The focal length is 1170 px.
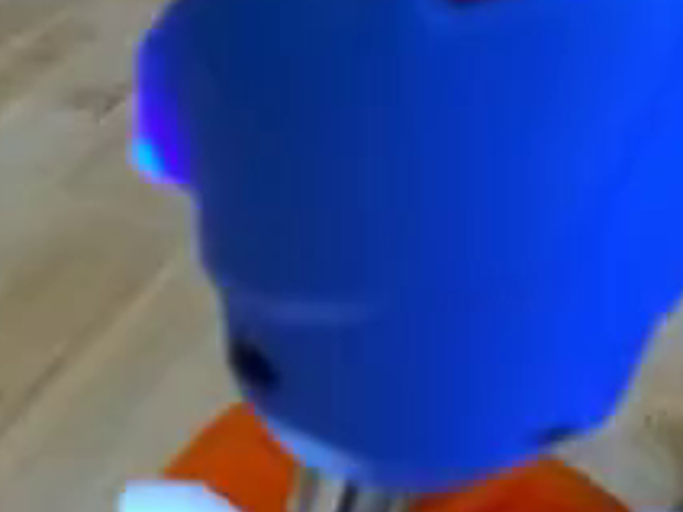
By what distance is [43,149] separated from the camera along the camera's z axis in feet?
1.979

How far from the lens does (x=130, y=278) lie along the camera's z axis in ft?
1.705

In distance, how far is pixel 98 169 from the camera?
0.601m

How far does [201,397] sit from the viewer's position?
46.1 centimetres

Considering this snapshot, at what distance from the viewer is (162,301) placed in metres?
0.511

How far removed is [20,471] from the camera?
0.396 m

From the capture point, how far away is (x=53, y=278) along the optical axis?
0.504 meters

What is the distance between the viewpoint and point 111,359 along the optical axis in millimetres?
467

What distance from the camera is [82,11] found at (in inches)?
30.64
